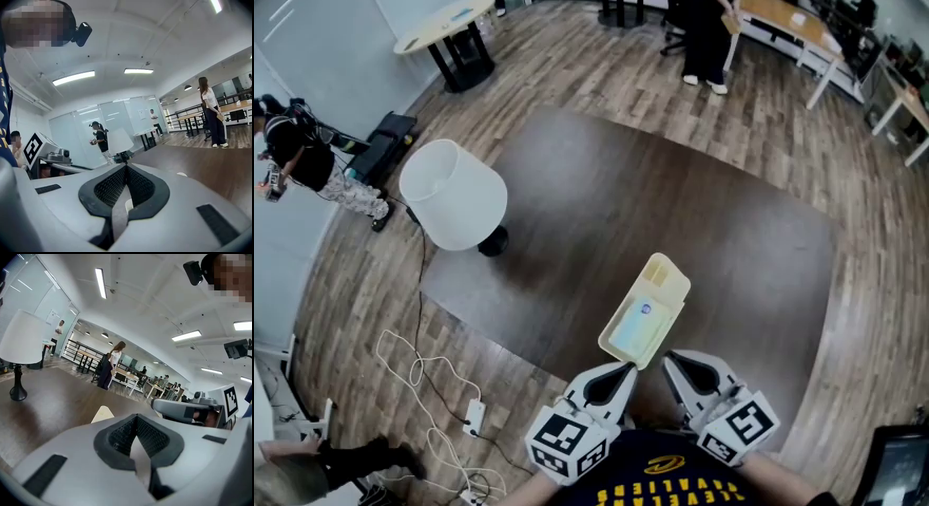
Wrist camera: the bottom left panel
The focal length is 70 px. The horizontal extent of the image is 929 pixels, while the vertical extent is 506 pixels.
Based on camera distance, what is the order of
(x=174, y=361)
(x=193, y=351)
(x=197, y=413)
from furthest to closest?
(x=174, y=361) → (x=193, y=351) → (x=197, y=413)

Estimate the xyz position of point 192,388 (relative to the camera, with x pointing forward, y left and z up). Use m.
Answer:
(4.194, -4.836, -0.712)

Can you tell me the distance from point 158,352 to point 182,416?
4083 millimetres

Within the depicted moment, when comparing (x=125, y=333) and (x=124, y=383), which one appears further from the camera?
(x=124, y=383)

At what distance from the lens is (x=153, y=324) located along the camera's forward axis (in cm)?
295.4

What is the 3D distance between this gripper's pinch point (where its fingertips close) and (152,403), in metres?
0.03

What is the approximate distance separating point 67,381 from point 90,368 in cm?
338.4

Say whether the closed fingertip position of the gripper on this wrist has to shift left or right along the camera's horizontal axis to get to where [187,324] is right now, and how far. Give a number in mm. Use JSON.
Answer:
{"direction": "right", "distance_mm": 2260}

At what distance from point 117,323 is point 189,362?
504.6 centimetres

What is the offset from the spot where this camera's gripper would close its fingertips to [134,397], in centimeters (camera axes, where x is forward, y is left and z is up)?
(294.2, -32.9, -66.4)

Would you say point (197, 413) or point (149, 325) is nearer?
point (197, 413)

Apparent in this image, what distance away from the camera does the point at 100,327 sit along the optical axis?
2.95 m

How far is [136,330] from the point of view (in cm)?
312.3

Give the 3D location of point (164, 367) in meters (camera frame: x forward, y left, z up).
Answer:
(4.806, -2.744, 0.905)

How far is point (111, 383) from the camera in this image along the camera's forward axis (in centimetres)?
336.6

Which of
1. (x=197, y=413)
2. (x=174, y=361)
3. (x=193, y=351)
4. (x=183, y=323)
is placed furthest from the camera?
(x=174, y=361)

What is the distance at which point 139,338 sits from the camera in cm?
324.5

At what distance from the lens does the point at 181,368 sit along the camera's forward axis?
3941 millimetres

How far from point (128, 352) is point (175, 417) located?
16.364 ft

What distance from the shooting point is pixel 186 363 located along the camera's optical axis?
3.90 meters

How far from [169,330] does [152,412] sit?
381.3cm

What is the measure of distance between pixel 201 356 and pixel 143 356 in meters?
3.63

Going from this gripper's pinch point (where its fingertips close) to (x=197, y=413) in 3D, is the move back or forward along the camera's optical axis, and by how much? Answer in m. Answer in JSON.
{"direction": "back", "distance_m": 0.025}

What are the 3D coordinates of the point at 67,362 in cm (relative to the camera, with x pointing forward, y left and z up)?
(300.9, 272.1, 80.5)

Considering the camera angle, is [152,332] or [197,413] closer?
[197,413]

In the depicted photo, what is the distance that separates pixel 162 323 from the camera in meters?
2.62

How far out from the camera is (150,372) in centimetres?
503.6
